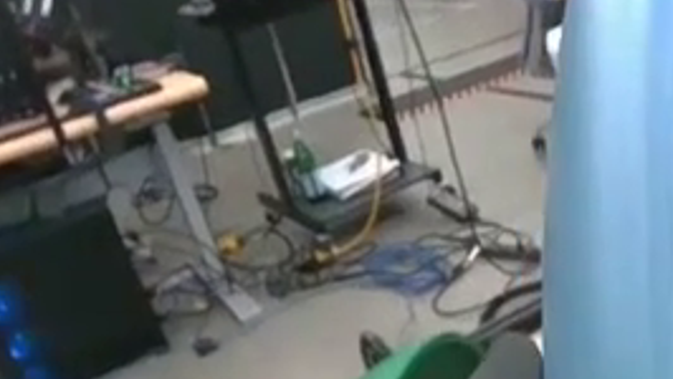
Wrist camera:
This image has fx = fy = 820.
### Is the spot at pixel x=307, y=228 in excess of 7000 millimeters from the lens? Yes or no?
No

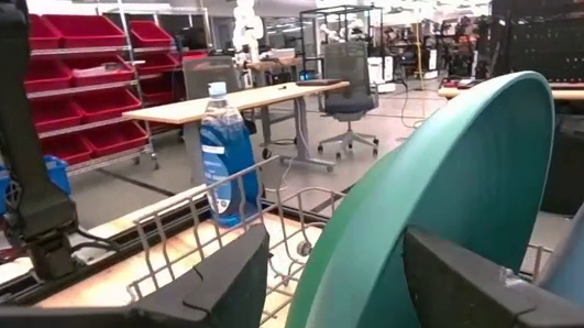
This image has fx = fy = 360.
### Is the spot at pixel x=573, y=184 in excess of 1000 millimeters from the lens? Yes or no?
Yes

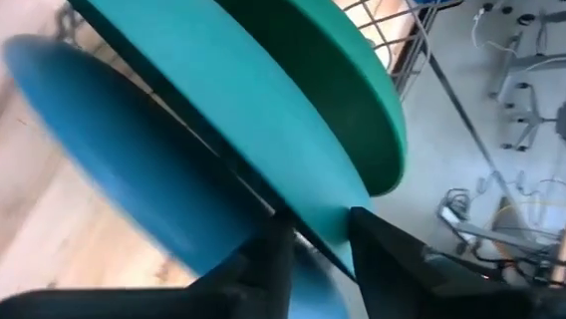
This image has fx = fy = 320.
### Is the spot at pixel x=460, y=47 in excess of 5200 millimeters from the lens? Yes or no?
No

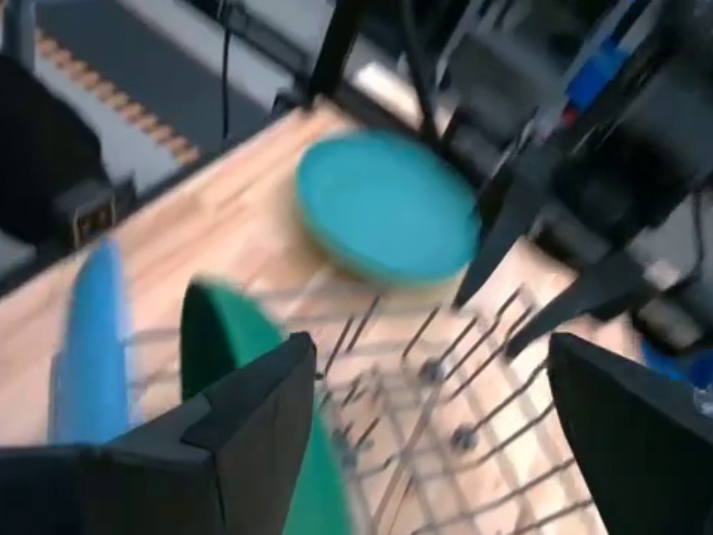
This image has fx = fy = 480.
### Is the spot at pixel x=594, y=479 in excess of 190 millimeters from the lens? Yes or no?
No

